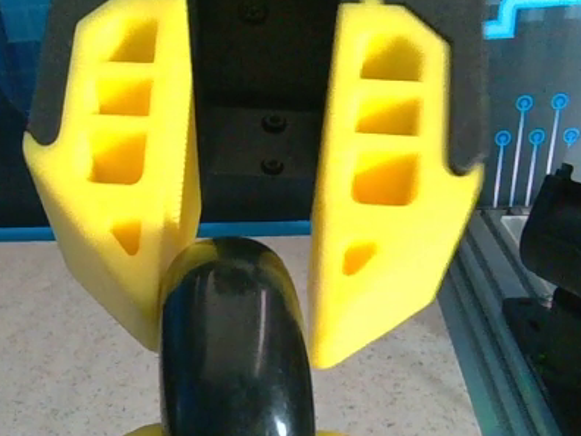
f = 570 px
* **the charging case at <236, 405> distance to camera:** 66mm
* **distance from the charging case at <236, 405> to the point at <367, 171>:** 48mm
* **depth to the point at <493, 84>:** 657mm
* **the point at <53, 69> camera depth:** 100mm
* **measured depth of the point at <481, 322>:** 518mm
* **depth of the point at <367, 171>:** 98mm
